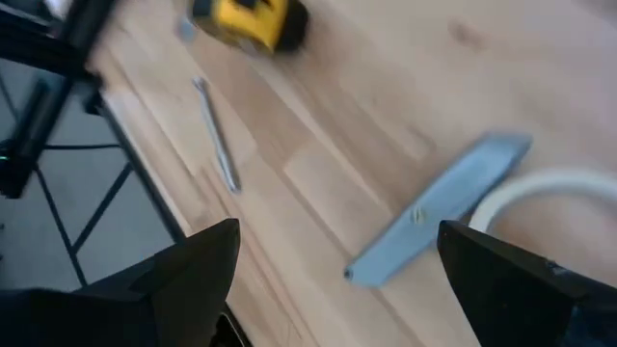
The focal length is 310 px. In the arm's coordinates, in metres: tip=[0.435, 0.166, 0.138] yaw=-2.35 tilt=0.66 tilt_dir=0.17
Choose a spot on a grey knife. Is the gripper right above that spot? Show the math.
Grey knife: at (439, 211)
Where the gripper would land: (420, 203)
Offset right in the picture ≈ 0.012 m
Offset up in the picture ≈ -0.005 m
Picture right, in the arm's axes = (cos(yaw), sin(yaw)) = (cos(-2.35), sin(-2.35)) = (-0.703, -0.711)
Picture up, in the arm's axes = (-sin(yaw), cos(yaw)) = (0.711, -0.703)
Move = offset right × picture right + offset up × picture up = 0.012 × (-0.703, -0.711) + (-0.005) × (0.711, -0.703) = (-0.012, -0.005) m
Target = tip + move = (0.435, 0.166) + (-0.012, -0.005) = (0.423, 0.161) m
Length of the move = √((-0.012)² + (-0.005)²) = 0.013 m
Lined up (within 0.02 m)? 0.013 < 0.02, so yes
